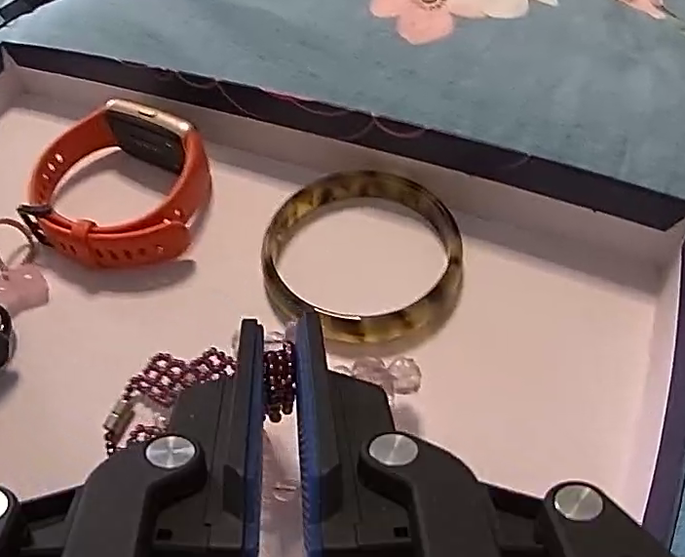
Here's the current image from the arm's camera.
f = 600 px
the spot at pixel <59, 79> z distance from camera ... 0.235 m
depth difference (the spot at pixel <634, 346> farther than the spot at pixel <355, 440>) ... 0.073 m
3D dist the spot at pixel <265, 19> to the spot at pixel <355, 440> ... 0.362 m
foreground pick, the spot at pixel <333, 106> vs the spot at pixel <265, 19> ... the spot at pixel <333, 106>
